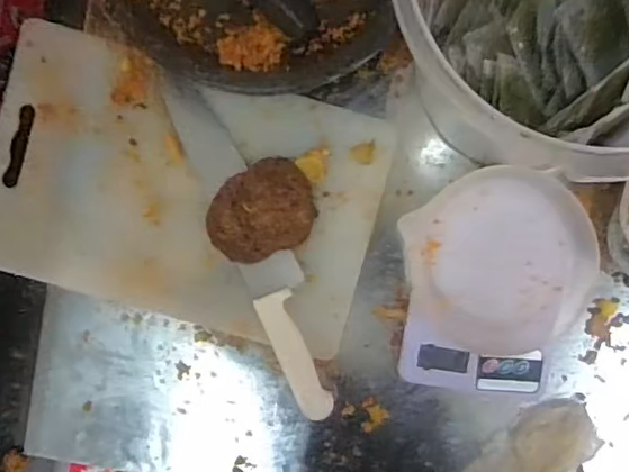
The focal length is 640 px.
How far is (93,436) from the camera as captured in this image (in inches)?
25.00

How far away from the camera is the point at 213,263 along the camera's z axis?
62.0 cm

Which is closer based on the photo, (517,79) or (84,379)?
(517,79)

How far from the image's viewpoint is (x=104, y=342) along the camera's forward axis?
0.637m

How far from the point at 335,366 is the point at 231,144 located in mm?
229

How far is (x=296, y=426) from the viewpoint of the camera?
61.1cm

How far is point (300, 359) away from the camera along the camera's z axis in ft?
1.946

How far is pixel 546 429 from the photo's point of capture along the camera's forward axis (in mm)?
574

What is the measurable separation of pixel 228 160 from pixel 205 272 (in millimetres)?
107

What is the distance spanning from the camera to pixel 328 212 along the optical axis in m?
0.605

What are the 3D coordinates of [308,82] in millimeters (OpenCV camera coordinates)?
(-3, -130, 569)

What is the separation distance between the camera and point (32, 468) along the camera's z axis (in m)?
0.746

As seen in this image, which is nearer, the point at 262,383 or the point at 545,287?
the point at 545,287

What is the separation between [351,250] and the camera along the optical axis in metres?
0.606

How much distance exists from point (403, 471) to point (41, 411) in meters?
0.356

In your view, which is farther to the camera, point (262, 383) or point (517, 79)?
point (262, 383)

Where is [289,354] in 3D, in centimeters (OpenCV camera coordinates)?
(-2.2, 11.0, 59.4)

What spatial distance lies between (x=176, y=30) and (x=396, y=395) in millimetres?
380

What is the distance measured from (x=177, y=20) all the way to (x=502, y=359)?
1.356 feet

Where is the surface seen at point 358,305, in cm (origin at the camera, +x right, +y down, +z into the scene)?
(4.2, 6.6, 60.8)

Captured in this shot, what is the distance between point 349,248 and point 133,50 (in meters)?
0.262
